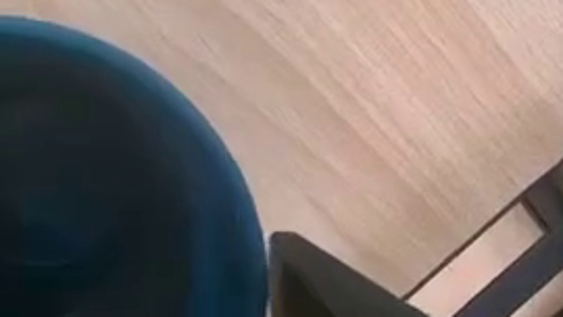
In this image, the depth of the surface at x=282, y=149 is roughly twenty-one centimetres.
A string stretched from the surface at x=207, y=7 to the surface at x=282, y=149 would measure five centimetres.
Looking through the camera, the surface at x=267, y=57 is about twenty centimetres away.
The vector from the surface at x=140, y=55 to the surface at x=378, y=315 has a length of thirteen centimetres.
